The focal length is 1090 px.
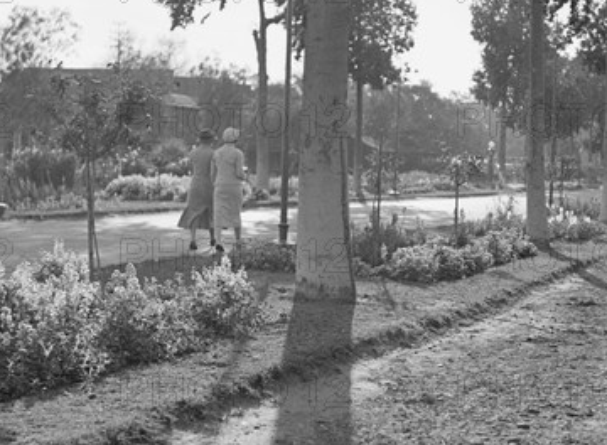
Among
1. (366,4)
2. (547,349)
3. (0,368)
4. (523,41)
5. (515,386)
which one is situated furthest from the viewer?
(523,41)

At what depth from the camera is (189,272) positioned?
42.2ft

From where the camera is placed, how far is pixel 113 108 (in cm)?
1134

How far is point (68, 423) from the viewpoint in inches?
232

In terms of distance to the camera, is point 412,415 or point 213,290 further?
point 213,290

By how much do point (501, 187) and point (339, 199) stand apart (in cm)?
5613

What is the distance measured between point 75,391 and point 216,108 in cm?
4322

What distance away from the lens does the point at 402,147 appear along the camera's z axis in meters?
78.8

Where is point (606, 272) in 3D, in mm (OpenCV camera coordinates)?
(4717, 774, 17055)

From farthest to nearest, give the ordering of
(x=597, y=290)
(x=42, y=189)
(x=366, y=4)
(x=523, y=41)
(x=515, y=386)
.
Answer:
1. (x=523, y=41)
2. (x=366, y=4)
3. (x=42, y=189)
4. (x=597, y=290)
5. (x=515, y=386)

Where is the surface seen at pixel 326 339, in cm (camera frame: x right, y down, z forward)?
(19, 97, 899)

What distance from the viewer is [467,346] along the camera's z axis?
31.9 feet

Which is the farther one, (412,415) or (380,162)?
(380,162)

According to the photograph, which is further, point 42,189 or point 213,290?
point 42,189

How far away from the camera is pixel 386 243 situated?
15.7 metres

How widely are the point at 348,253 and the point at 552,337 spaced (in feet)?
7.30

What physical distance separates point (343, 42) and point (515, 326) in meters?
3.34

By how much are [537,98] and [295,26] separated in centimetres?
1527

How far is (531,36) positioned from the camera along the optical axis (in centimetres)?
2040

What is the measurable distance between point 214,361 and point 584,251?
13.2 m

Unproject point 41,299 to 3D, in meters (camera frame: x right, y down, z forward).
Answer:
(-1.79, 0.52, 7.42)

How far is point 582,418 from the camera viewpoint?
6976 mm

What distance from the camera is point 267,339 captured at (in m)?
8.92
